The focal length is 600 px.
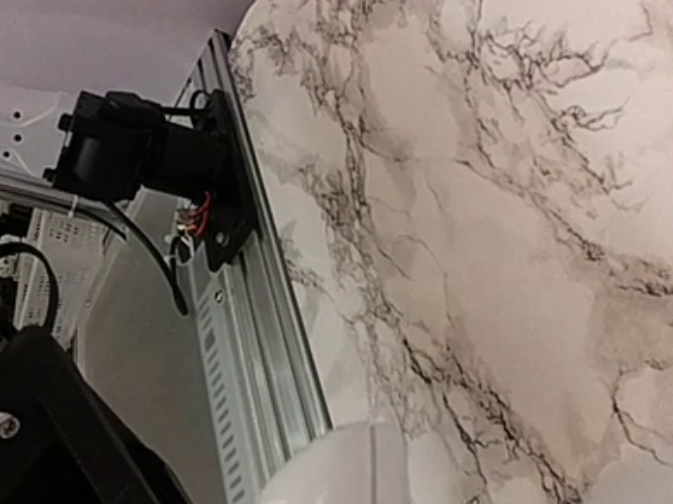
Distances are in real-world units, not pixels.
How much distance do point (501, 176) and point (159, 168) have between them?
30.6cm

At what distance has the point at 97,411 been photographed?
0.127 meters

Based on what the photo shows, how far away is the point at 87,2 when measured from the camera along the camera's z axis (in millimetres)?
574

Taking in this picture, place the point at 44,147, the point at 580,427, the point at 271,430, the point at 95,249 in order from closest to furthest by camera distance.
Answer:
the point at 580,427 → the point at 271,430 → the point at 44,147 → the point at 95,249

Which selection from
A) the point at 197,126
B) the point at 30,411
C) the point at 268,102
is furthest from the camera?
the point at 197,126

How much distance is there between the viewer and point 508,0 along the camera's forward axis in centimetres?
28.1

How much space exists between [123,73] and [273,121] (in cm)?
29.6

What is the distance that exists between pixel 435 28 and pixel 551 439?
23.1 centimetres

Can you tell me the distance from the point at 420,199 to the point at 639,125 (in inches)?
4.97

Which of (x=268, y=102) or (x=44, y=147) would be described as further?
(x=268, y=102)

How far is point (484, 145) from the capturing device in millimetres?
279

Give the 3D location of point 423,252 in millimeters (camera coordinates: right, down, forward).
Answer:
(44, 0, 299)

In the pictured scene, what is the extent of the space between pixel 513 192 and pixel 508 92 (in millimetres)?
51

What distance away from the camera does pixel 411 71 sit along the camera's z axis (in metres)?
0.337

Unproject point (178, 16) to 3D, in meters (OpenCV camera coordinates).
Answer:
(-0.175, -0.268, 0.621)

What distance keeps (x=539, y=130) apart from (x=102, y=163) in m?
0.329

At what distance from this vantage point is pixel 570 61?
243 mm

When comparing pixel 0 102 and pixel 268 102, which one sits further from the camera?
pixel 268 102

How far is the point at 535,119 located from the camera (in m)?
0.255

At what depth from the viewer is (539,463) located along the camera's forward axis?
8.52 inches

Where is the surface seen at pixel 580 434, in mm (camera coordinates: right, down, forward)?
(93, 68, 205)

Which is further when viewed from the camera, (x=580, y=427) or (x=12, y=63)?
(x=12, y=63)

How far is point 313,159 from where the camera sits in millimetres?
407
